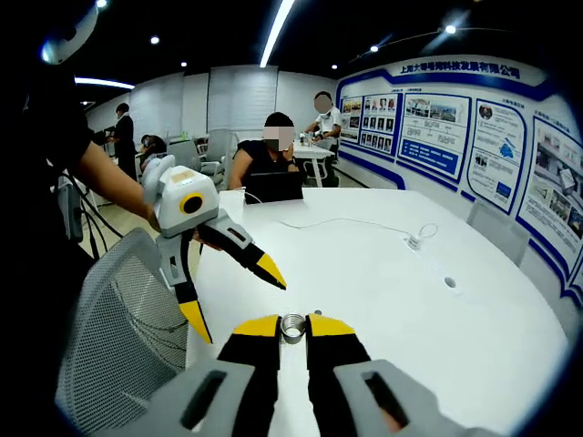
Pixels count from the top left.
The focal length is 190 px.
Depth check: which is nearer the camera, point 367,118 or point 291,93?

point 367,118

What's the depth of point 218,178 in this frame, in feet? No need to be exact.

7 ft

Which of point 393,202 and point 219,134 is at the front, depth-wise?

point 393,202

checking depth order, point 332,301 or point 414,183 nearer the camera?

point 332,301

